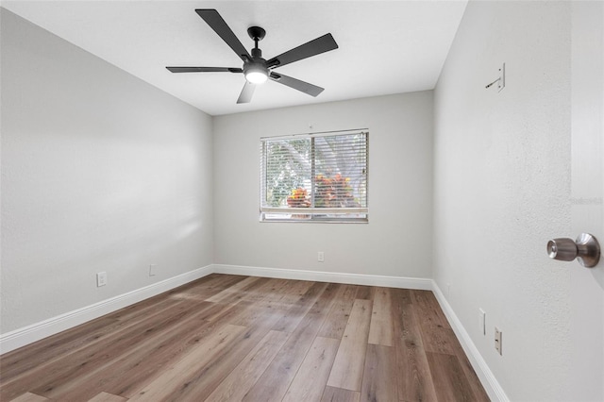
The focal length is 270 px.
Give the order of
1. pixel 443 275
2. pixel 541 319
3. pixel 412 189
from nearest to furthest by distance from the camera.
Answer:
pixel 541 319 < pixel 443 275 < pixel 412 189

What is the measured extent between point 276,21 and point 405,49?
1.19 meters

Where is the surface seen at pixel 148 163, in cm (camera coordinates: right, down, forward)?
(-176, -43, 311)

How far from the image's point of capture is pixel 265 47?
2383 millimetres

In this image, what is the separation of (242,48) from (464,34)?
5.27ft

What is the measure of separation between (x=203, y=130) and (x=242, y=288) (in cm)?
235

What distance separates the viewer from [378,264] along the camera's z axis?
137 inches

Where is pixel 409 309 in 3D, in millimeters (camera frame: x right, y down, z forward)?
(1061, 1079, 2686)

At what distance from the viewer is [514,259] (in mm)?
1197

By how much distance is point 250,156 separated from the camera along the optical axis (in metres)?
4.04

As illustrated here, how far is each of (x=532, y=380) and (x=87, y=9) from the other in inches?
130

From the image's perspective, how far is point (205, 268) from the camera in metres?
4.02

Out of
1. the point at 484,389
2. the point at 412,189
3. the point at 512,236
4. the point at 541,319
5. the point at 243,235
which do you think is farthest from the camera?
the point at 243,235

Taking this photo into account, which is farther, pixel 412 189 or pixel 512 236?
pixel 412 189

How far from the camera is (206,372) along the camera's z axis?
67.1 inches

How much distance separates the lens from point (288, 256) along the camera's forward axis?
12.6 ft

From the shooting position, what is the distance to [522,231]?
1.13 m

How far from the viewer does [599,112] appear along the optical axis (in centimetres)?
55

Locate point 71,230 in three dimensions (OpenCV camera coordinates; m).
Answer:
(-1.99, 0.26, 2.34)

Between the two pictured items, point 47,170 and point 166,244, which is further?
point 166,244

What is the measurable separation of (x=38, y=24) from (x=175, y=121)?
1.51m

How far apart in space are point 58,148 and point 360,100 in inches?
126

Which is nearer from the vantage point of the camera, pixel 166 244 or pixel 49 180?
pixel 49 180
